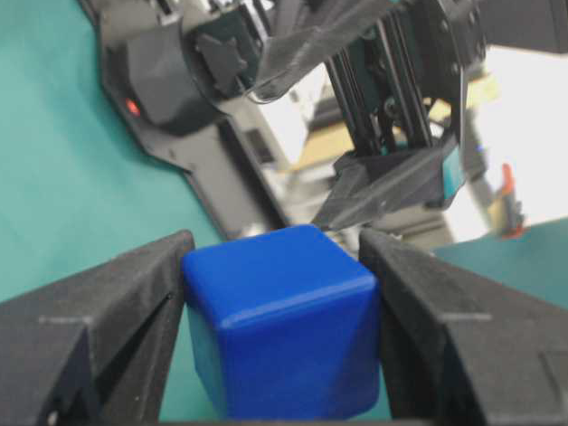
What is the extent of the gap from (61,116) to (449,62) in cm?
38.0

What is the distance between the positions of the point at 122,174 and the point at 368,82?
356 millimetres

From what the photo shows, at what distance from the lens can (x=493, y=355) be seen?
0.263 ft

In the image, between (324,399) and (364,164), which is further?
(364,164)

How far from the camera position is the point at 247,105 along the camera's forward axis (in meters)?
0.96

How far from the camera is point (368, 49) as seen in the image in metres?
0.30

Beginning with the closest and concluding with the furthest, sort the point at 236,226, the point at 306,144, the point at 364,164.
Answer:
1. the point at 364,164
2. the point at 236,226
3. the point at 306,144

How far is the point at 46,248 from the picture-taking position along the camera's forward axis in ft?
1.64

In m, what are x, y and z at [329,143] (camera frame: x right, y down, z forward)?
(0.157, -0.239, 2.030)

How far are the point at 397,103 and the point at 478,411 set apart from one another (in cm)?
24.3

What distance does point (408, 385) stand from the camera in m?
0.12

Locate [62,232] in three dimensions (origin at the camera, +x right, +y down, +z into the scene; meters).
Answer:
(-0.194, 0.017, 0.517)

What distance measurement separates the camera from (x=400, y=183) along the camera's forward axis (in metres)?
0.28

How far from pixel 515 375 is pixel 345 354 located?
0.07 meters

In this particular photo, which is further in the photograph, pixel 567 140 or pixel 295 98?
pixel 567 140

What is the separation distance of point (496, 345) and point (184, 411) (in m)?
0.56

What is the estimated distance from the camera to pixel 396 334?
128 millimetres

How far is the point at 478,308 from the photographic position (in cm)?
9.4

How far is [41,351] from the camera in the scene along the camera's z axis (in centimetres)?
8.1

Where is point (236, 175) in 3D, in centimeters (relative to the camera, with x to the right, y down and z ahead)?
(-6.4, -5.1, 80.1)

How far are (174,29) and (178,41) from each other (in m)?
0.02

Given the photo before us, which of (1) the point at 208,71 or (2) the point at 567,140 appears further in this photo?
(2) the point at 567,140

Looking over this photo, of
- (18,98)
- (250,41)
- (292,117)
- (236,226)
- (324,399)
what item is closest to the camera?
(324,399)
